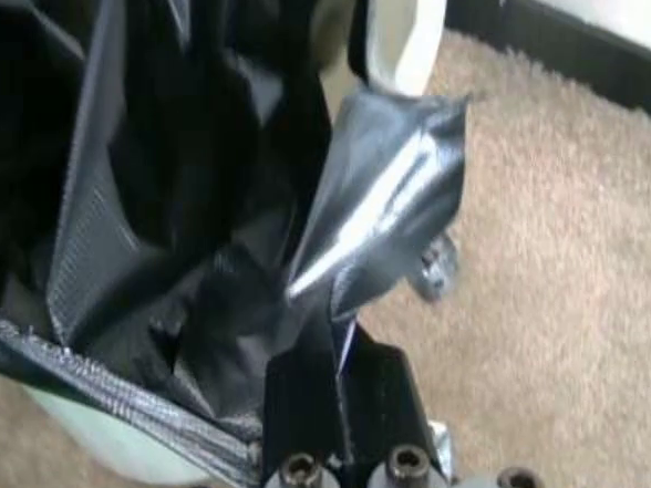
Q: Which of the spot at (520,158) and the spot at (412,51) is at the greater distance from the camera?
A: the spot at (520,158)
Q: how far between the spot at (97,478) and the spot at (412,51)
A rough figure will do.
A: 31 centimetres
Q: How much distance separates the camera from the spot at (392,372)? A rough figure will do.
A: 12 centimetres
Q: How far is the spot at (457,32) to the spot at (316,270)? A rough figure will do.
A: 50 centimetres
